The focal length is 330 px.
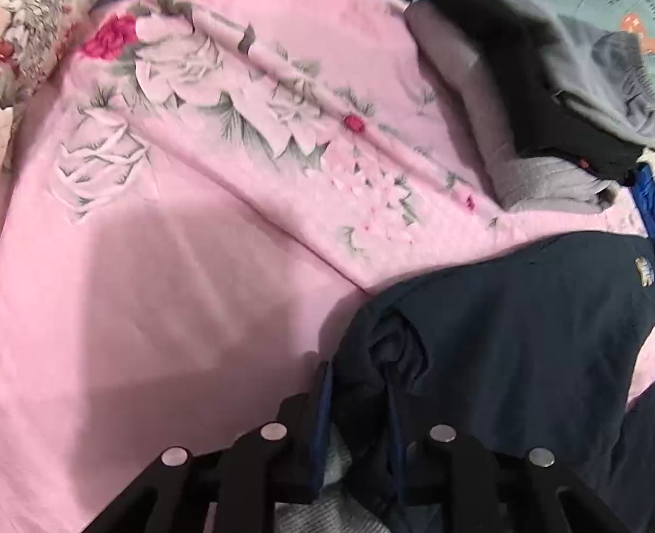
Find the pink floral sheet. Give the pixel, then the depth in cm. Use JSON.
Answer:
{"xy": [144, 323], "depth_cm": 11.4}

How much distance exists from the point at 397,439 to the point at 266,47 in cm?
22.4

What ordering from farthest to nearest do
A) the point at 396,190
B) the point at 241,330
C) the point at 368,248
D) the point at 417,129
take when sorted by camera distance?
the point at 417,129 → the point at 396,190 → the point at 368,248 → the point at 241,330

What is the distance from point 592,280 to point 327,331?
0.830 ft

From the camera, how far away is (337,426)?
110mm

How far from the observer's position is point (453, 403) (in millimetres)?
138

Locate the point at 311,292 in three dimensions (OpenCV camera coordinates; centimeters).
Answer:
(-0.7, 1.1, 14.3)

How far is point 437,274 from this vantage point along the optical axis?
16.6cm

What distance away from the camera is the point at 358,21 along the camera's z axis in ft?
0.782

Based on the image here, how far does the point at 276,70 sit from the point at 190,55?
6.1 centimetres

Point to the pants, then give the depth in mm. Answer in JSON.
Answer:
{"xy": [515, 349], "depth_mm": 164}

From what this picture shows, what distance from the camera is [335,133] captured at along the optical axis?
185 mm

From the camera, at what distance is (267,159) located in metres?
0.162

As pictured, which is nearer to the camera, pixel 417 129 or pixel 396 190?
pixel 396 190

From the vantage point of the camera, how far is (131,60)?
0.154m

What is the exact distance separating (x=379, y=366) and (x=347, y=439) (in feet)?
0.108

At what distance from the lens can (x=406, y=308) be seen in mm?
148

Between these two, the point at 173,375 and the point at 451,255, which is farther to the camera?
the point at 451,255

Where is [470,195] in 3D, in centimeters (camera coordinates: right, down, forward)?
(9.2, -4.8, 19.5)
